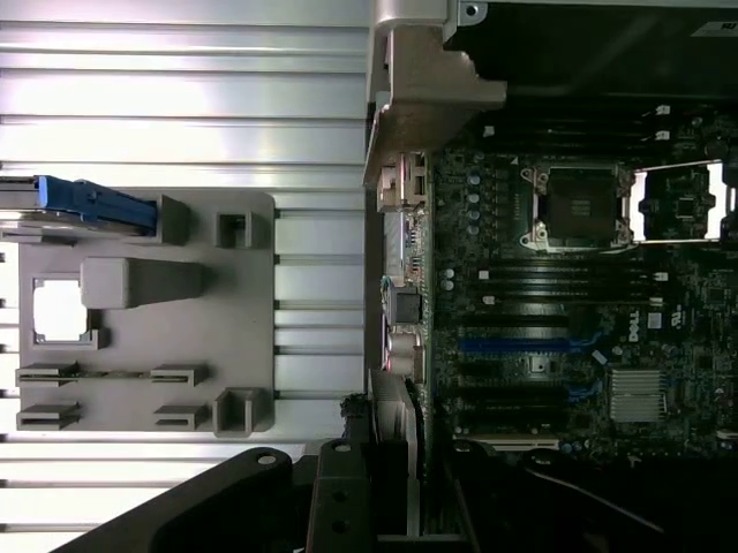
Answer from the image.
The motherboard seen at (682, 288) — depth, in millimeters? Looks like 385 millimeters.
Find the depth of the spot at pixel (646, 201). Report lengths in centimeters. 37.6 centimeters from the camera.
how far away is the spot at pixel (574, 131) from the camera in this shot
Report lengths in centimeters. Depth: 37.9 centimeters.
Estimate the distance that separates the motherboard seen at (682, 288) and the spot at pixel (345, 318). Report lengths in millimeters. roughly 290 millimeters
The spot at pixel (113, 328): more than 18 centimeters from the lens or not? Yep
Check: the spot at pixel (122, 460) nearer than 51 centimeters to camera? Yep
